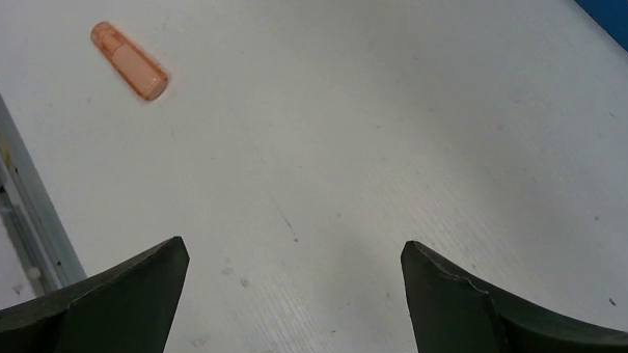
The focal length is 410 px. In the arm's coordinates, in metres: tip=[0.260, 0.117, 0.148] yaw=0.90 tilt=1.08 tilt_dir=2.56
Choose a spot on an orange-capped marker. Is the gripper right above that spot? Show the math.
Orange-capped marker: at (147, 79)
Going straight down, the gripper lands at: (332, 265)
Error right in the picture ≈ -0.142 m
Error up in the picture ≈ 0.142 m
Picture right, in the arm's axes = (cos(yaw), sin(yaw)) = (cos(0.90), sin(0.90)) = (0.622, 0.783)
Picture up, in the arm's axes = (-sin(yaw), cos(yaw)) = (-0.783, 0.622)
Move = error right · picture right + error up · picture up = -0.142 · (0.622, 0.783) + 0.142 · (-0.783, 0.622) = (-0.200, -0.023) m
New position = tip + move = (0.260, 0.117) + (-0.200, -0.023) = (0.060, 0.094) m
Length of the move = √((-0.200)² + (-0.023)²) = 0.201 m
Lined up (within 0.02 m)? 0.201 ≥ 0.02, so no
